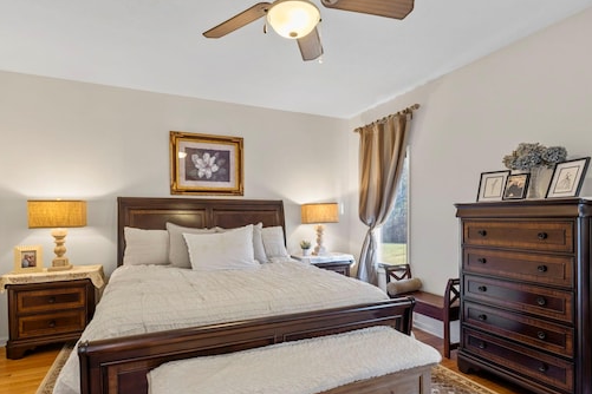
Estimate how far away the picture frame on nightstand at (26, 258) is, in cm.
321.3
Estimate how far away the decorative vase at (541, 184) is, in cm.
241.0
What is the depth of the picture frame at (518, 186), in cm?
250.2
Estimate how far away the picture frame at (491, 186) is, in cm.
275.6
